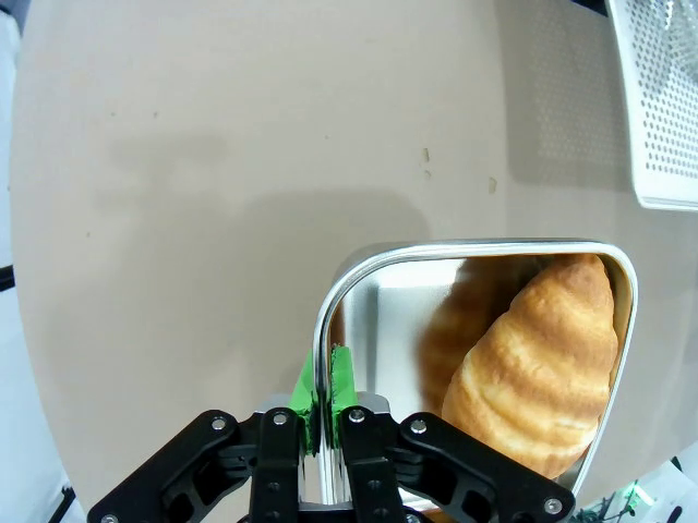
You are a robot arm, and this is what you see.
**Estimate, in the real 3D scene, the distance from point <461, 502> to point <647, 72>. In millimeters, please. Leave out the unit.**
450

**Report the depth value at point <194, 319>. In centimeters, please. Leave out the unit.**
26.5

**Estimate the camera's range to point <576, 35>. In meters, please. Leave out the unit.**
0.277

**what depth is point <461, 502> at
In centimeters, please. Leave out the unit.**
8.9

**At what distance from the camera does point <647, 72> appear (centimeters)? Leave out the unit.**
29.2

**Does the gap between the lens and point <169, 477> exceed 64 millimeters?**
Yes

